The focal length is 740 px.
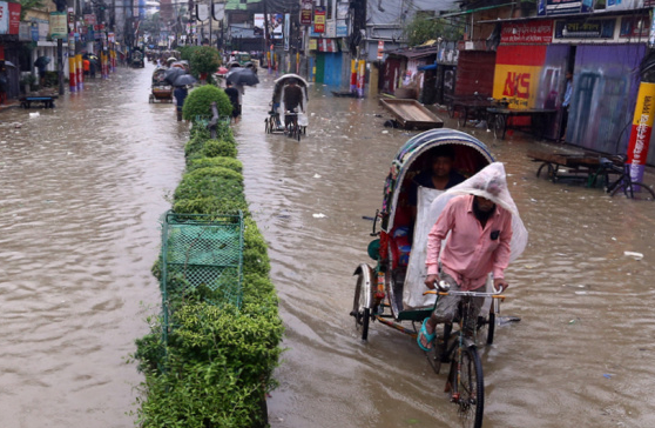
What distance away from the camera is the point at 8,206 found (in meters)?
11.7

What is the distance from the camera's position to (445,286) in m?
5.58

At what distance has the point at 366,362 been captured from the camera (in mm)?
6517

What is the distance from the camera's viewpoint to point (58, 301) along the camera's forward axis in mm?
7454

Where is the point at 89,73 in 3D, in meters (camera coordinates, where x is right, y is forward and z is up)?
(-18.46, 55.64, 10.91)

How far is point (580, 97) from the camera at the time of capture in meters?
21.8

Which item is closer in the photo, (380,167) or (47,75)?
(380,167)

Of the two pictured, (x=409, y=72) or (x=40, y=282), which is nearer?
(x=40, y=282)

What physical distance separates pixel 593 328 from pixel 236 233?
394 cm

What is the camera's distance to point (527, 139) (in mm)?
24234

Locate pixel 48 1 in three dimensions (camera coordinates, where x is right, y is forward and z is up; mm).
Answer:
(-14461, 36981, 11016)

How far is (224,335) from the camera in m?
4.44

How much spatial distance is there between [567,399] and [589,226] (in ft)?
22.1

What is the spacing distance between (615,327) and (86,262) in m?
5.98

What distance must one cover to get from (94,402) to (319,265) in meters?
4.40

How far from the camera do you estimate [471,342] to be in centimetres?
549

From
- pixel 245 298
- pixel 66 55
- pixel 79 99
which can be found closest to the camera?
pixel 245 298

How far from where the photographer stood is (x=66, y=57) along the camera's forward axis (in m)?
41.1

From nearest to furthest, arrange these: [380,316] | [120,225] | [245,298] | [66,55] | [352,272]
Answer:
[245,298] < [380,316] < [352,272] < [120,225] < [66,55]

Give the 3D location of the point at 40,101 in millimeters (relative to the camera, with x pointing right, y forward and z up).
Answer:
(-11805, 29255, 4625)

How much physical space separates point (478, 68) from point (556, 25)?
683 centimetres

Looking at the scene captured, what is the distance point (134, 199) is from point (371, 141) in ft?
36.7

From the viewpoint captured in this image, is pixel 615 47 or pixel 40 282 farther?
pixel 615 47
